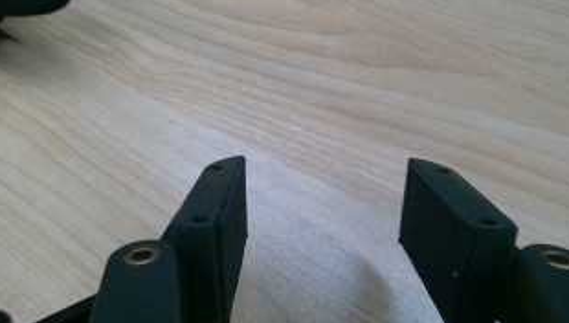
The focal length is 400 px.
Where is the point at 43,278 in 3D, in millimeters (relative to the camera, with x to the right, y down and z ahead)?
(-68, 33, 112)

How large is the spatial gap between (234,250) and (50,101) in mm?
111

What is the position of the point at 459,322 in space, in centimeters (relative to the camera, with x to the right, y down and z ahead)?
(3.4, 3.1, 7.5)

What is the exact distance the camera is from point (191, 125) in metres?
0.147

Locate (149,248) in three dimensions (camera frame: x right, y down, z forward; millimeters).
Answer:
(-24, 15, 70)

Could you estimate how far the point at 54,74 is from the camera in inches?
6.29

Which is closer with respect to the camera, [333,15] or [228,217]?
[228,217]

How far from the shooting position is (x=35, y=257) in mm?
115

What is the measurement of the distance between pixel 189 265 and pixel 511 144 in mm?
130

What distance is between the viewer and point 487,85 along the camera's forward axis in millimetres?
166

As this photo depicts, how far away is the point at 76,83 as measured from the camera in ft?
0.515

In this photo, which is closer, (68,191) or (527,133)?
(68,191)

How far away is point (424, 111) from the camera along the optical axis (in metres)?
0.156

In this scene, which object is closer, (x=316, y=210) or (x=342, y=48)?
(x=316, y=210)

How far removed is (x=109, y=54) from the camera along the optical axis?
0.550 ft

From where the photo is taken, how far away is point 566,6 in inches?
8.05

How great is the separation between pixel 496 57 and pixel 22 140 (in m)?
0.193

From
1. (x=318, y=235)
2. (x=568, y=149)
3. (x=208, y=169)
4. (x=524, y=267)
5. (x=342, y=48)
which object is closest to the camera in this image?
(x=524, y=267)

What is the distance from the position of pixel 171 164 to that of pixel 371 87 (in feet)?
0.276

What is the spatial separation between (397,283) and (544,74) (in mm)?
124

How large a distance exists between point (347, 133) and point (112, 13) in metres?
0.121

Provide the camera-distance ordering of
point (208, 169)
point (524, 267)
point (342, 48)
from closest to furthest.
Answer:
1. point (524, 267)
2. point (208, 169)
3. point (342, 48)

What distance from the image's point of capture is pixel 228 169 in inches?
3.69
